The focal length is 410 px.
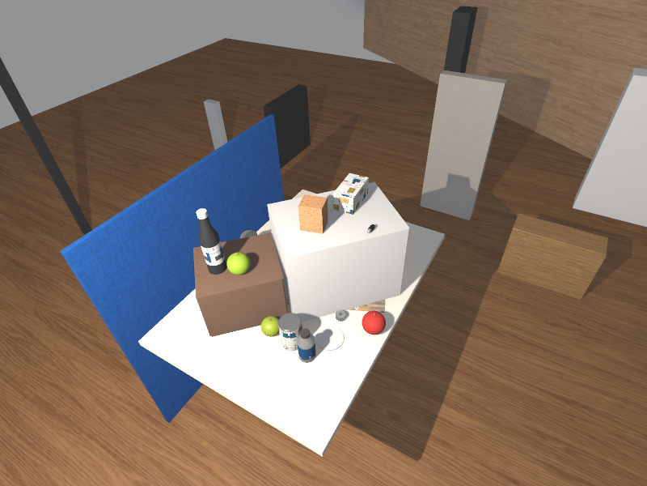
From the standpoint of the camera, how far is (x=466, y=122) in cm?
253.2

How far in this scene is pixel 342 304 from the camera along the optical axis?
4.646 ft

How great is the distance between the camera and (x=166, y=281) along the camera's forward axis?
158.7 cm

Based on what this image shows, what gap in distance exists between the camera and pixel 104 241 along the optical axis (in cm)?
129.2

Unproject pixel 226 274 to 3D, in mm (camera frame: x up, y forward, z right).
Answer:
(-103, 1311, -310)

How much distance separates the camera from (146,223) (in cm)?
141.5

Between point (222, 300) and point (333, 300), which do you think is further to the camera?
point (333, 300)

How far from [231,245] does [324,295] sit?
1.204 feet

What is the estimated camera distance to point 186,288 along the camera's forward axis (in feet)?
5.59

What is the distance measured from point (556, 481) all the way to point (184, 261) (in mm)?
1756

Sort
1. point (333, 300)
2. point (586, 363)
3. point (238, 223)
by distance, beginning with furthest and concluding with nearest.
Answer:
1. point (586, 363)
2. point (238, 223)
3. point (333, 300)

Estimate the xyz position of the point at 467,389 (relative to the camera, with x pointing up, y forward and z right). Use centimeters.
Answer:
(-70.8, 197.8, 69.6)

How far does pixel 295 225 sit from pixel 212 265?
291mm

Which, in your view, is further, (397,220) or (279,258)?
(279,258)

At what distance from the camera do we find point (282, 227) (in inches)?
51.35

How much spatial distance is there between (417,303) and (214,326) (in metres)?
1.39

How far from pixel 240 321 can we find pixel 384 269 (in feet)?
1.68

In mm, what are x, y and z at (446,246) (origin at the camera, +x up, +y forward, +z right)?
(-24, 2744, 824)

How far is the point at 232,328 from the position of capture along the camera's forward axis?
4.508 ft

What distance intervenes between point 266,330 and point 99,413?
120.0 centimetres

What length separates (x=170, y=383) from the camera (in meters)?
1.81

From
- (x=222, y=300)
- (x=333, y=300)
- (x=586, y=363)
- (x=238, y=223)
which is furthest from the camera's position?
(x=586, y=363)

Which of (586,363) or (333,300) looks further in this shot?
(586,363)
